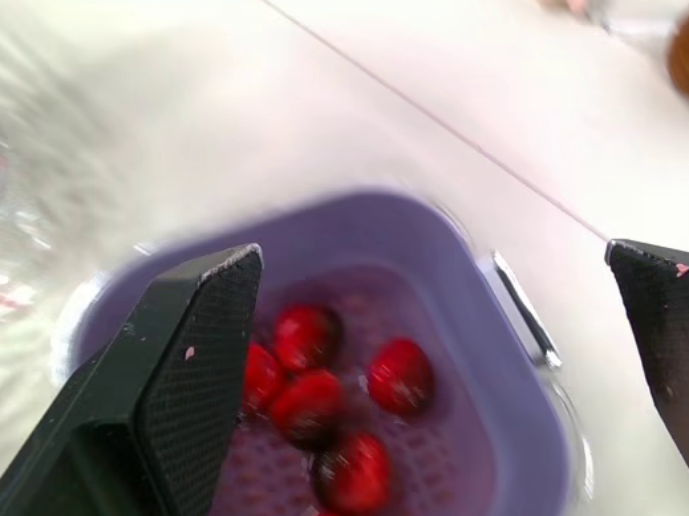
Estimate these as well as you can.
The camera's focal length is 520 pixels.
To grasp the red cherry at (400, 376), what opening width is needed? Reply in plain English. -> 28mm wide.
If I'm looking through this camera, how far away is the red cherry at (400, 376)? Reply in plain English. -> The depth is 208mm.
